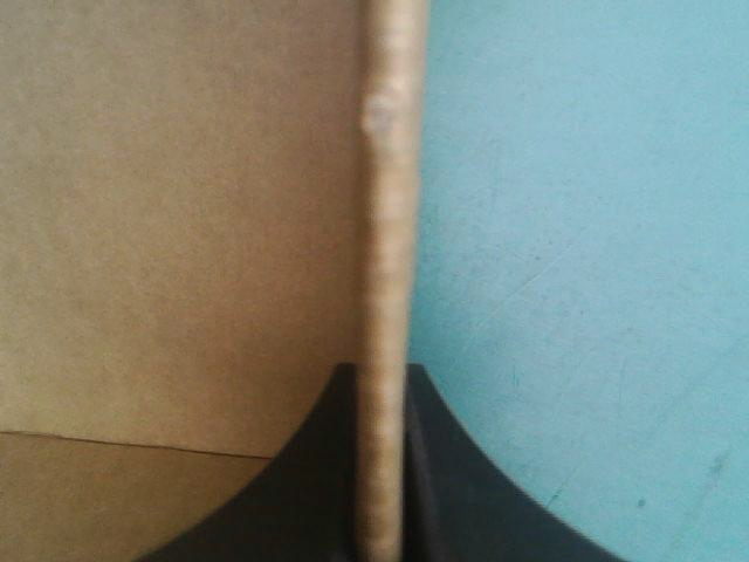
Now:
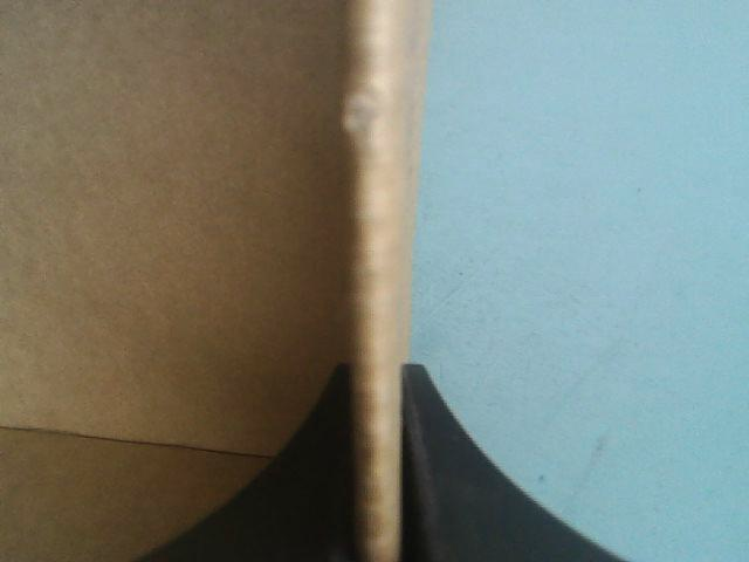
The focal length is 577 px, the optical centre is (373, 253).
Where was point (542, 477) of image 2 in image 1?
[641, 501]
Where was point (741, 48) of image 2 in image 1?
out of view
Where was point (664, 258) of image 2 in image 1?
out of view
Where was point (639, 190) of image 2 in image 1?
out of view
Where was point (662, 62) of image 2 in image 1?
out of view
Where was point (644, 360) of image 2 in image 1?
out of view
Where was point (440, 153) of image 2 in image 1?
[512, 117]
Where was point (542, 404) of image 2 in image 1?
[642, 414]
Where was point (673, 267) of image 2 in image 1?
out of view
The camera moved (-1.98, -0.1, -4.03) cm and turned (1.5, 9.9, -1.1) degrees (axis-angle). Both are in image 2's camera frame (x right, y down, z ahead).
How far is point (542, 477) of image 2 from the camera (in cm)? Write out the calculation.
Same point in image 1: (641, 501)
Lens distortion: small
Corrected for the turn = (641, 501) rotated by (-1.5, -9.9, 1.1) degrees = (525, 507)
Disparity in y = 507 - 477 = 30 px
Pixels from centre = 507 - 253 = 254 px
Depth = (focal length · move down - pixels from centre · move ahead) / disparity = (577 · (-0.1) - 254 · (-4.03)) / 30 = (-57.7 - (-1023.62)) / 30 = 965.92 / 30 = 32.2 cm
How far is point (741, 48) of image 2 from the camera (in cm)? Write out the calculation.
Same point in image 1: out of view, so can't triangulate
Depth by eye ≈ 36.0 cm
